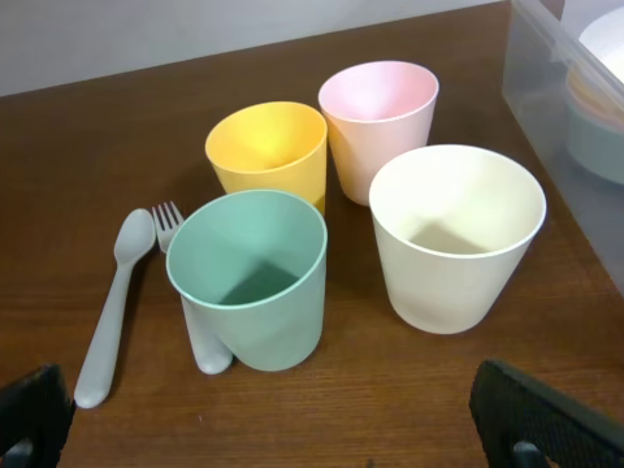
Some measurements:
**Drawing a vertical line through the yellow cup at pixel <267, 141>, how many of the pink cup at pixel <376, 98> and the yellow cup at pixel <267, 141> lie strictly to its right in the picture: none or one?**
One

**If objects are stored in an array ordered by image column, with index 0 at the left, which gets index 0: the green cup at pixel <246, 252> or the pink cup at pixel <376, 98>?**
The green cup

